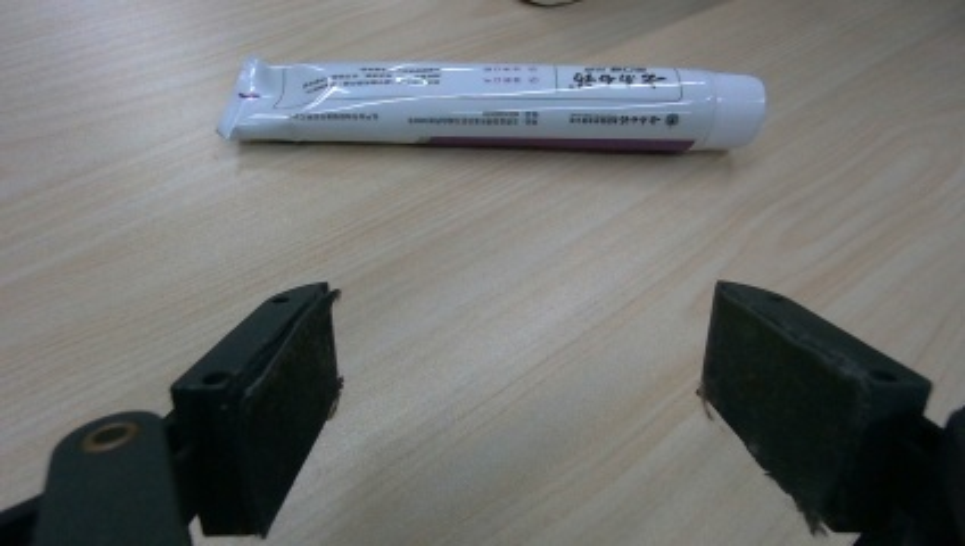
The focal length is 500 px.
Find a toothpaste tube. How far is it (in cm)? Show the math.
Pixel: (490, 105)
Edge pixels: (231, 97), (766, 111)
Size in the image = √((766 − 231)² + (111 − 97)²) = 535 px
Real size ≈ 20.1 cm
Distance from the camera = focal length × real size / size in the image = 500 × 20.1 / 535 = 18.8 cm
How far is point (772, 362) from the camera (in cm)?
7.7
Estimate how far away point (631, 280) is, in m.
0.16
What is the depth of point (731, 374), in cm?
8.9
